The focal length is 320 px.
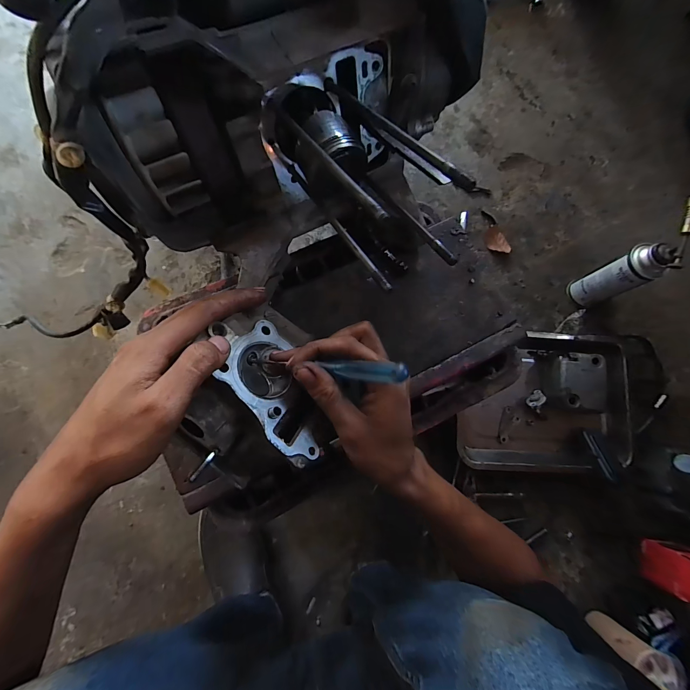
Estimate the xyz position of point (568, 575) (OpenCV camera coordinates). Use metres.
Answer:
(0.428, 0.442, 0.613)

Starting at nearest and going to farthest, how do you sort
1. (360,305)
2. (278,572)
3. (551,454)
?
(360,305)
(278,572)
(551,454)

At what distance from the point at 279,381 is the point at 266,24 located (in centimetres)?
28.1

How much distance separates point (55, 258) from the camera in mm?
635

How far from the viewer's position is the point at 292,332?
0.959ft

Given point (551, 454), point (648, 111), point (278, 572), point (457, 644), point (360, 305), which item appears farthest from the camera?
point (648, 111)

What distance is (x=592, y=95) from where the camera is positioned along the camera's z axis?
0.872 metres

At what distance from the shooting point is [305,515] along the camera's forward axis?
609mm

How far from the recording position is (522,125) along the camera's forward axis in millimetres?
786

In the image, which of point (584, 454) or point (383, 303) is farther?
point (584, 454)

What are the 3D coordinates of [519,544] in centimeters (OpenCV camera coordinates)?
(20.0, 22.9, 36.6)

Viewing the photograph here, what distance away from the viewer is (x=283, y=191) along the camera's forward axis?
1.017 feet

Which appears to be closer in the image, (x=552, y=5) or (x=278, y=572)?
(x=278, y=572)

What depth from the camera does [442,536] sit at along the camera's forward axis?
32.7cm

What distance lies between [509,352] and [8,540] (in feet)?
1.501

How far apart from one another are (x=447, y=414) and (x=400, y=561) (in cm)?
30.3

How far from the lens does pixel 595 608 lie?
59.8 cm

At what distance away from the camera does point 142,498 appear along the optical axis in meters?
0.591

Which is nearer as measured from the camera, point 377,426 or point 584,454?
point 377,426

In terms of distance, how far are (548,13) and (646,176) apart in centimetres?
48.7

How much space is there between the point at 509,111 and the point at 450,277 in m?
0.692

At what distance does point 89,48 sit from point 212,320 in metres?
0.168

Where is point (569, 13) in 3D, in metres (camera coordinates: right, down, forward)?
(0.570, -0.840, 0.809)
